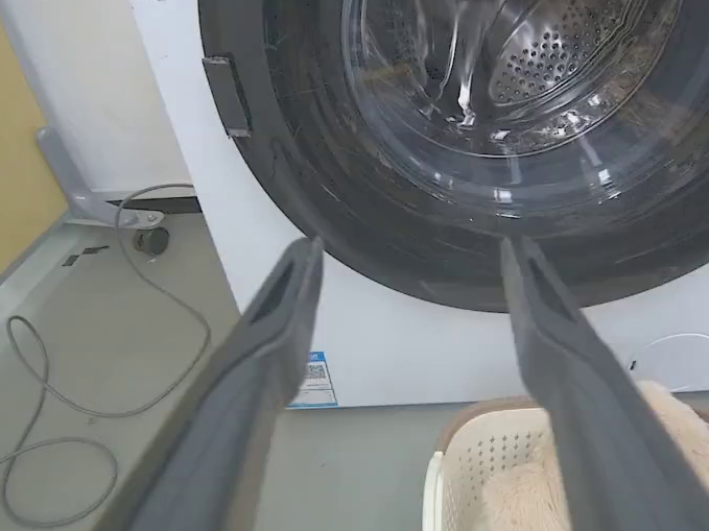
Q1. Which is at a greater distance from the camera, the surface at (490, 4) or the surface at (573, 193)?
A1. The surface at (573, 193).

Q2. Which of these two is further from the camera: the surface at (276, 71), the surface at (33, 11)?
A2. The surface at (33, 11).

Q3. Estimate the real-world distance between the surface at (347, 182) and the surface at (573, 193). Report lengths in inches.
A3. 8.4 in.

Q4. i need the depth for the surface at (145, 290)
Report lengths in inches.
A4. 39.7 in.

